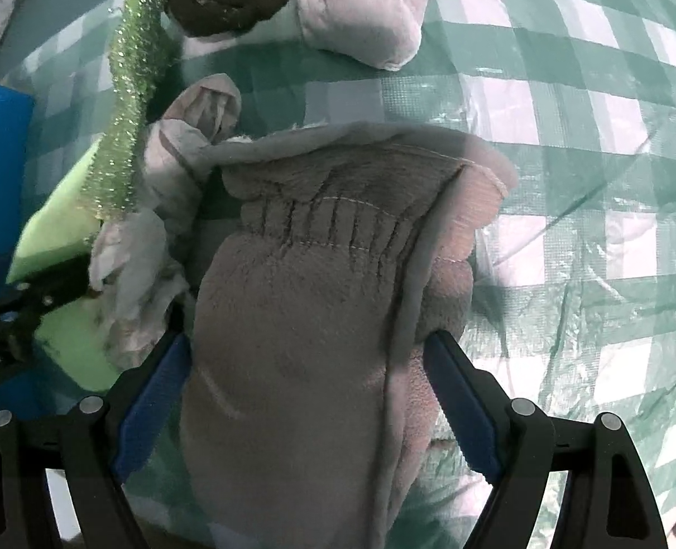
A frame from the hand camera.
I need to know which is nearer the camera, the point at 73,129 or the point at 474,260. The point at 474,260 is closer.
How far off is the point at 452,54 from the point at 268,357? The distance is about 140 mm.
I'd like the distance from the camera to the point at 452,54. Somewhere near 121 mm.
